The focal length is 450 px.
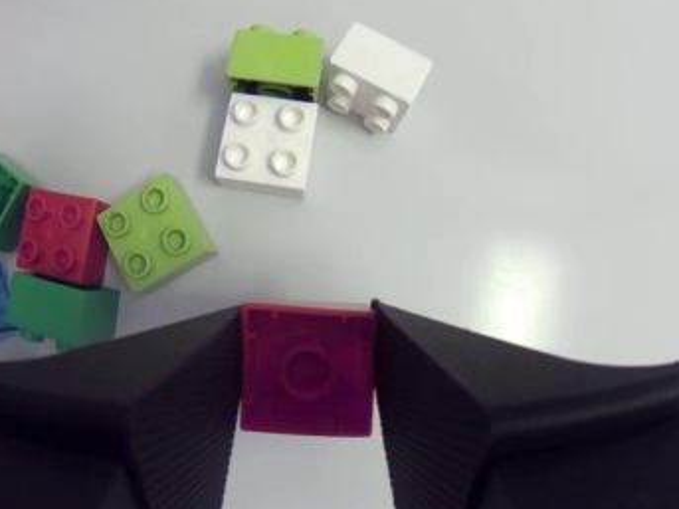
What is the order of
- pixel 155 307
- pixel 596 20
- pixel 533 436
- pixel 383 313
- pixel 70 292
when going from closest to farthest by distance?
1. pixel 533 436
2. pixel 383 313
3. pixel 70 292
4. pixel 155 307
5. pixel 596 20

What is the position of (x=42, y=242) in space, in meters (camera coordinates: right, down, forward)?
(-0.108, -0.001, 0.139)

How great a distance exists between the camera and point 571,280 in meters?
0.175

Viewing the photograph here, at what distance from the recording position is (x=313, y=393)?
0.100 metres

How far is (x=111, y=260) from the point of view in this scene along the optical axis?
0.160 m

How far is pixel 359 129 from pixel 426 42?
52 mm

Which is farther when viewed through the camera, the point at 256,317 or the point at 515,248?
the point at 515,248

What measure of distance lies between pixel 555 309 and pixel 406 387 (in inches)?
4.92

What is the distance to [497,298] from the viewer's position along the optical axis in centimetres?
17.1

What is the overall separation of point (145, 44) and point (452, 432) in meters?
0.186

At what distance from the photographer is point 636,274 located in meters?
0.178

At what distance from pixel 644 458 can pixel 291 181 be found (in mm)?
130

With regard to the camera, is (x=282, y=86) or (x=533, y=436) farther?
(x=282, y=86)

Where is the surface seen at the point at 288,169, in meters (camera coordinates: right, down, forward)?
(-0.017, -0.028, 0.148)

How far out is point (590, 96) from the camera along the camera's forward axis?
0.181m

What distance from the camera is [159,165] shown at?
164 millimetres

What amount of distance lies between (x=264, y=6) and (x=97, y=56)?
0.078 meters

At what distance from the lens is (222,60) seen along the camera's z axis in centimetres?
16.8

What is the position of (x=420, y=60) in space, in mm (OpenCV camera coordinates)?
(29, -66, 143)

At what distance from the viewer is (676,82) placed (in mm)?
188

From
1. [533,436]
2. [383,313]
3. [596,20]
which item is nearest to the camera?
[533,436]

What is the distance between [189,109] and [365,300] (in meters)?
0.101

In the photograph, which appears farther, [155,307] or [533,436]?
[155,307]
